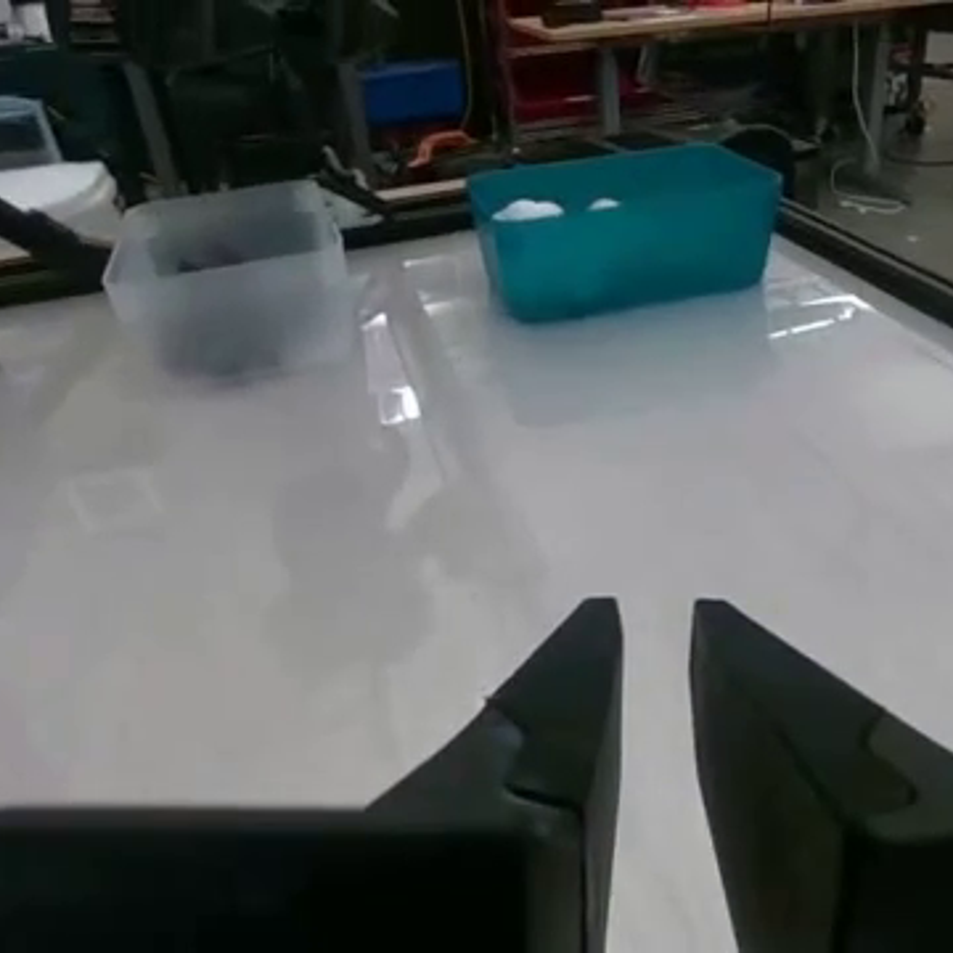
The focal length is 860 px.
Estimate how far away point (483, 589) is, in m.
0.321
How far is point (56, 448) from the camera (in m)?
0.434
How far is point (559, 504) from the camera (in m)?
0.364
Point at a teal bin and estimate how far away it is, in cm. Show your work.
Position in the image: (618, 252)
Opposite edges: (483, 250), (777, 210)
Apparent size = sqrt((777 - 483)^2 + (250 - 210)^2) = 297 px
Actual size: about 18.1 cm
Distance from the camera = focal length * actual size / apparent size = 860 * 18.1 / 297 = 52.4 cm
